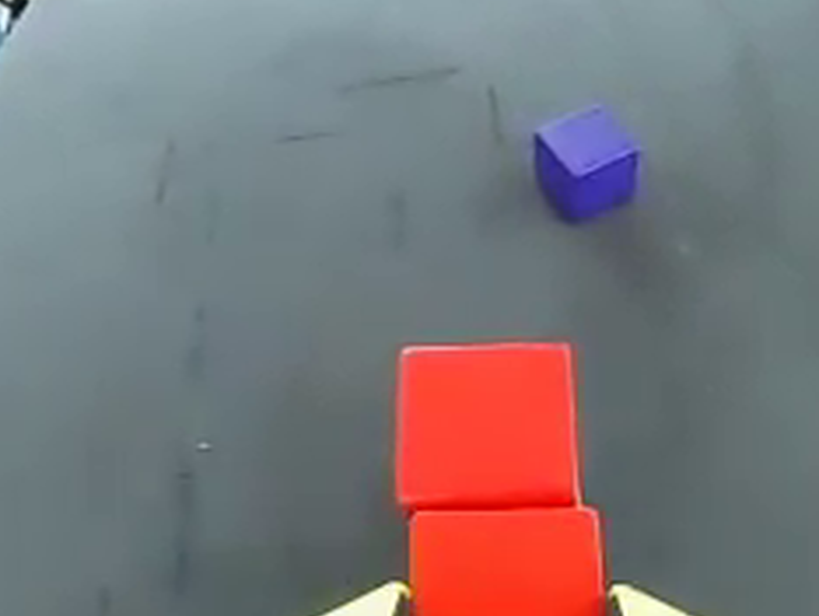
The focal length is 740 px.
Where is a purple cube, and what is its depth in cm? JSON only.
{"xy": [586, 152], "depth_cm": 28.3}
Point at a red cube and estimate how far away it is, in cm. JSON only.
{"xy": [509, 582], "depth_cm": 10.8}
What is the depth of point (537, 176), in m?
0.311
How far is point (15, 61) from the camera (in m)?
0.409
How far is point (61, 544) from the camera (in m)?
0.239
